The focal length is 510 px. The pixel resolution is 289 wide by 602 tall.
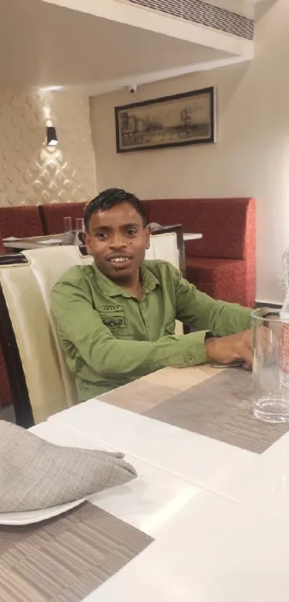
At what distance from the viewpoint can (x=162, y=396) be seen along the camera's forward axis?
34.6 inches

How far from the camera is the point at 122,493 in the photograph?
593mm

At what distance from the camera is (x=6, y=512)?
54cm

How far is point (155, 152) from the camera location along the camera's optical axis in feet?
17.3

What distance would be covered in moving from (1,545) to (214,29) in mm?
4328

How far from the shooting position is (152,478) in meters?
0.62

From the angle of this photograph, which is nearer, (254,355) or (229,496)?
(229,496)

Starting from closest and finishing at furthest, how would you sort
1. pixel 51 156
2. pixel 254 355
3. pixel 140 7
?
pixel 254 355, pixel 140 7, pixel 51 156

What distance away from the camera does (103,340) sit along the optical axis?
1.08 metres

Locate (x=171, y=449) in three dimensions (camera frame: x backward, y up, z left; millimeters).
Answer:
(-687, -199, -37)

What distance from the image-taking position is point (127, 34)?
369 centimetres

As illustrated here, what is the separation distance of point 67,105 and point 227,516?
5702mm

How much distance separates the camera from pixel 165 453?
68 cm

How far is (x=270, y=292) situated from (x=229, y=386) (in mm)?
3863

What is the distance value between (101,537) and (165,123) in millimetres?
4970

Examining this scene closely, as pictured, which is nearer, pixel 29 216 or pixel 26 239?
pixel 26 239

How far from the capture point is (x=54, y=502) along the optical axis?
55cm

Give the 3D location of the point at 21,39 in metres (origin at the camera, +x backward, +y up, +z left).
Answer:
(-3.71, 1.90, 0.89)

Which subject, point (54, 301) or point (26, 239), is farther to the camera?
point (26, 239)

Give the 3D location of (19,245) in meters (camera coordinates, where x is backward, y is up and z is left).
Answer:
(-3.43, 0.37, 0.84)

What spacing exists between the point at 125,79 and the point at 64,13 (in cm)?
182

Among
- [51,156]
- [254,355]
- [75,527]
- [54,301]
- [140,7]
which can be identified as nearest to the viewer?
[75,527]

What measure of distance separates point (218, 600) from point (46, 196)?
17.8 feet
